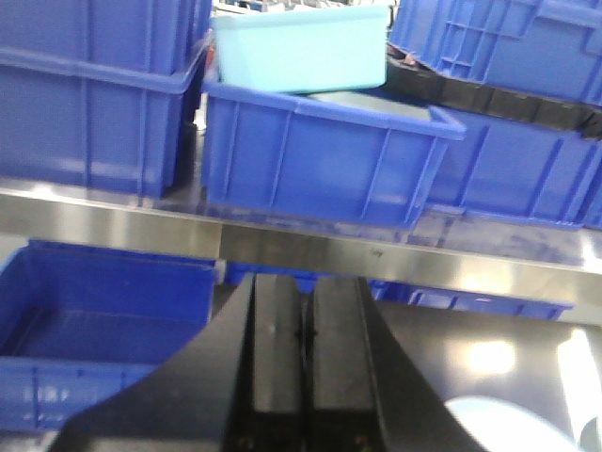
Operator: Give a pixel on a shelf, and its distance along the optical axis in cm.
Robot: (281, 247), 60.0 cm
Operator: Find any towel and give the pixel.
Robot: This photo doesn't show any towel.
Operator: At which pixel can you see a light teal bin, and how far away, in cm?
Robot: (301, 48), 57.6 cm
Operator: At what distance from the camera does the point at (169, 339) appear (cm)?
Robot: 101.9 cm.
